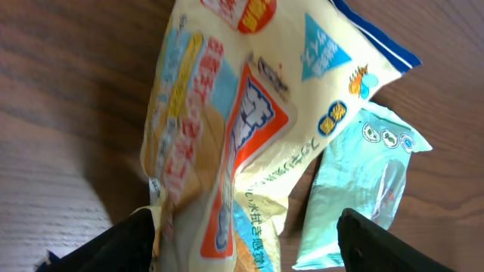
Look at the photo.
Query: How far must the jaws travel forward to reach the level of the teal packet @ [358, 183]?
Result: 0.058 m in the pointing direction.
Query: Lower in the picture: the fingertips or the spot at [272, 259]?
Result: The spot at [272, 259] is lower in the picture.
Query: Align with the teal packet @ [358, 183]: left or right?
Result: Right!
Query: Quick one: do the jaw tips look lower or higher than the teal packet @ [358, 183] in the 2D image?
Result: The jaw tips are lower in the 2D image.
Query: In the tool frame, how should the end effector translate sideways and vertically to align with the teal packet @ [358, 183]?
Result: It's 0.075 m to the right and 0.025 m down in the gripper's frame.
